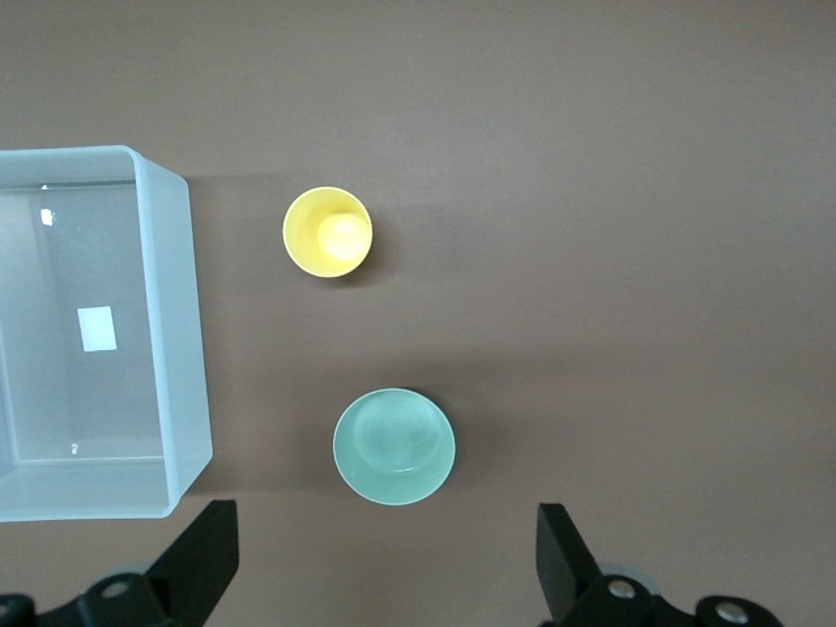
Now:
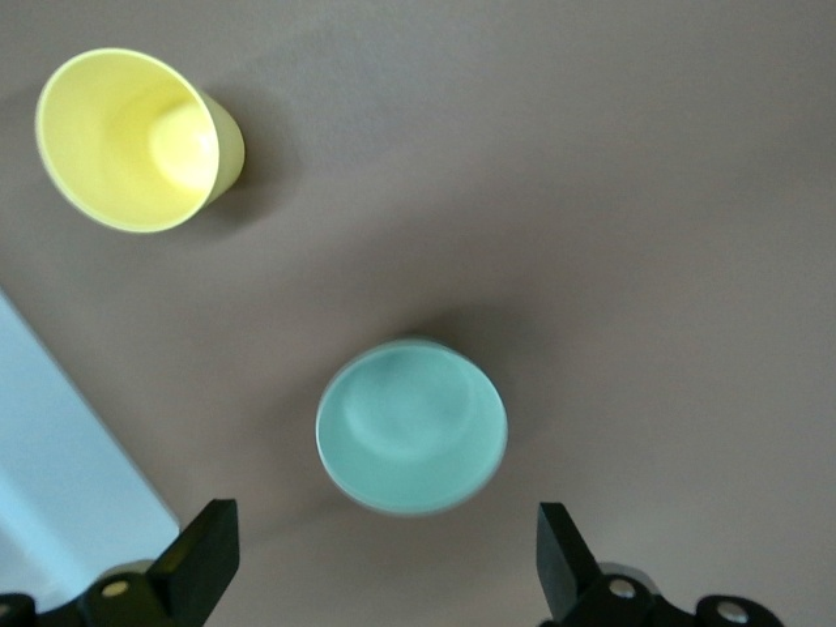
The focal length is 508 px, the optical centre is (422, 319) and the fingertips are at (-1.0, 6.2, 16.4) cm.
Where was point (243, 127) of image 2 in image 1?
[374, 236]
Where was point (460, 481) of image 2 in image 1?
[409, 495]
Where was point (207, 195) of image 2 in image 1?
[349, 268]
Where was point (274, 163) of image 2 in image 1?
[381, 260]
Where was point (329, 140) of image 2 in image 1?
[418, 260]
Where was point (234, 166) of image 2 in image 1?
[364, 256]
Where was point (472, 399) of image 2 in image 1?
[437, 445]
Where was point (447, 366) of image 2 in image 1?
[429, 416]
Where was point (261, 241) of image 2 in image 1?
[355, 299]
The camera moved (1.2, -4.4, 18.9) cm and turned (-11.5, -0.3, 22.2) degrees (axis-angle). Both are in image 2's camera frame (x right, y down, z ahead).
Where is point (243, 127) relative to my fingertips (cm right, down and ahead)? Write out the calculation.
Same point in image 1: (374, 236)
Lens distortion: small
With the camera's turn undone = (374, 236) rotated by (11.5, 0.3, -22.2) degrees = (325, 155)
Parallax in x = 325 − 243 = 82 px
Pixels from centre = 325 − 422 = -97 px
Depth = (focal length × move right − pixels from centre × move ahead) / parallax = (508 × 1.2 − (-97) × 18.9) / 82 = (609.6 − (-1833.3)) / 82 = 2442.9 / 82 = 29.8 cm
Right of the camera ≈ -10.6 cm
Down from the camera ≈ -11.4 cm
Offset = (right, down, depth) − fingertips = (-10.6, -11.4, 29.8) − (-1.0, 6.2, 16.4) = (-9.6, -17.6, 13.4) cm
Would the fingertips close on that exact spot? no
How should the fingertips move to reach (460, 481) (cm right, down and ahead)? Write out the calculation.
Same point in image 1: (409, 495)
Lens distortion: small
With the camera's turn undone = (409, 495) rotated by (11.5, 0.3, -22.2) degrees = (458, 381)
Parallax in y = 381 − 481 = -100 px
Pixels from centre = 381 − 319 = 62 px
Depth = (focal length × move down − pixels from centre × move ahead) / parallax = (508 × (-4.4) − 62 × 18.9) / (-100) = (-2235.2 − 1171.8) / (-100) = -3407 / (-100) = 34.1 cm
Right of the camera = (x − centre x) × depth / focal length = (460 − 422) × 34.1 / 508 = 2.6 cm
Down from the camera = (y − centre y) × depth / focal length = (481 − 319) × 34.1 / 508 = 10.9 cm
Offset = (right, down, depth) − fingertips = (2.6, 10.9, 34.1) − (-1.0, 6.2, 16.4) = (3.6, 4.7, 17.7) cm
Would the fingertips close on that exact spot? no
